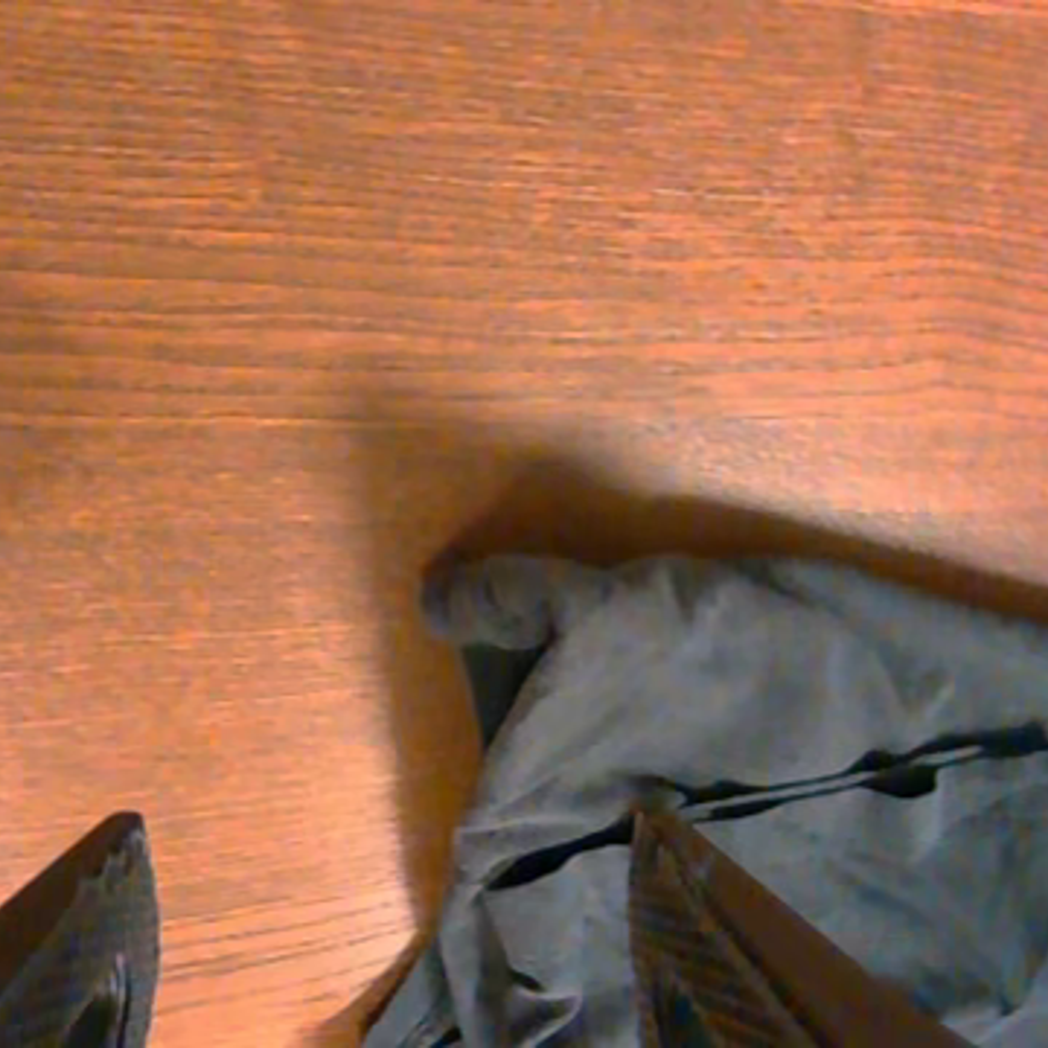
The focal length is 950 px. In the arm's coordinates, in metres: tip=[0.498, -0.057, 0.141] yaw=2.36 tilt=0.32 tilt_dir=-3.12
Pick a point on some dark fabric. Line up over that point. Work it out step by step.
Dark fabric: pixel (1020, 796)
Spot straight below the gripper: (261, 529)
Error right in the image ≈ 0.232 m
Error up in the image ≈ -0.091 m
Image right, in the arm's axes = (cos(yaw), sin(yaw)) = (cos(2.36), sin(2.36)) = (-0.710, 0.704)
Image up, in the arm's axes = (-sin(yaw), cos(yaw)) = (-0.704, -0.710)
Move = error right × image right + error up × image up = 0.232 × (-0.710, 0.704) + (-0.091) × (-0.704, -0.710) = (-0.101, 0.228) m
New position = tip + move = (0.498, -0.057) + (-0.101, 0.228) = (0.397, 0.171) m
Distance to move = √((-0.101)² + 0.228²) = 0.249 m
Lined up before moving (within 0.02 m)? 0.249 ≥ 0.02, so no
